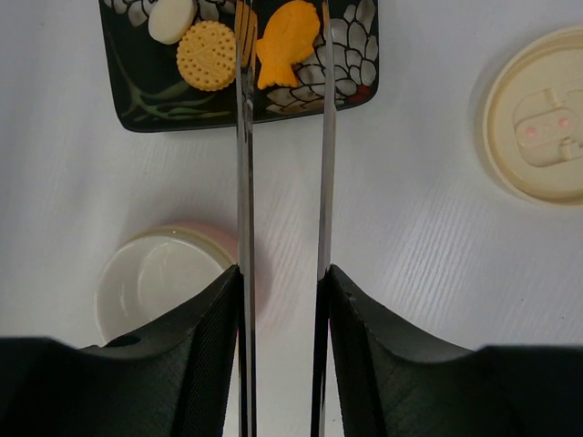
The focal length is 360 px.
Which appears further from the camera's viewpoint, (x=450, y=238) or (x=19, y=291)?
(x=19, y=291)

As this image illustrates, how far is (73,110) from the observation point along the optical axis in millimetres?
291

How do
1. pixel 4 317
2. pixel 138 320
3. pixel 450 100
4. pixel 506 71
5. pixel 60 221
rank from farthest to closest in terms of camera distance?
pixel 4 317 → pixel 60 221 → pixel 138 320 → pixel 450 100 → pixel 506 71

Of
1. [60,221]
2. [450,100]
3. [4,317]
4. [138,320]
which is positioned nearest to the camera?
[450,100]

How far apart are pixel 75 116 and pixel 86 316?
17.4cm

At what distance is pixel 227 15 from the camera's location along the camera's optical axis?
259 millimetres

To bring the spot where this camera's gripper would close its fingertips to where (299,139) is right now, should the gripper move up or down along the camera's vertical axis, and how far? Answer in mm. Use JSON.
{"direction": "up", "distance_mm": 82}

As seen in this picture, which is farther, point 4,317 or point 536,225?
point 4,317

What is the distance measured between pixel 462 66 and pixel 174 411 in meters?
0.276

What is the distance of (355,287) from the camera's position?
11.7cm

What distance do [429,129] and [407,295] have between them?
12.7 centimetres

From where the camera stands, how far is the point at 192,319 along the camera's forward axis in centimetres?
8.8

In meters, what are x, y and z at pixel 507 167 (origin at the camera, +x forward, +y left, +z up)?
(0.247, -0.151, 0.038)

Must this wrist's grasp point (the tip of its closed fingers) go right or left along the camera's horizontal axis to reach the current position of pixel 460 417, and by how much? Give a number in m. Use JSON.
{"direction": "right", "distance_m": 0.023}

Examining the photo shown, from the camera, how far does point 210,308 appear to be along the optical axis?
0.095 meters

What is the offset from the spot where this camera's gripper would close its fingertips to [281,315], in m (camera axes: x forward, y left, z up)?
(0.145, 0.004, -0.057)

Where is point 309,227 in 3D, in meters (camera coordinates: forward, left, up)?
(0.280, -0.014, -0.004)

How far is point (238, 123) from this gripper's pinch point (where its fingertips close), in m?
0.146

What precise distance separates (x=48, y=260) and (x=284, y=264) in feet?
0.697

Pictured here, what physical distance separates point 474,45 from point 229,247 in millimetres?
225

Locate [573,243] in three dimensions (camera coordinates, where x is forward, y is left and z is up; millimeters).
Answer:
(257, -206, -16)

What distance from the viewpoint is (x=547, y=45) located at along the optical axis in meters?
0.232

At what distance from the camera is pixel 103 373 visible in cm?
4.3

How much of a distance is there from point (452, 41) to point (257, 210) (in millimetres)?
187

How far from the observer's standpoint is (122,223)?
30.0 cm

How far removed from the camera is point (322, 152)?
269mm
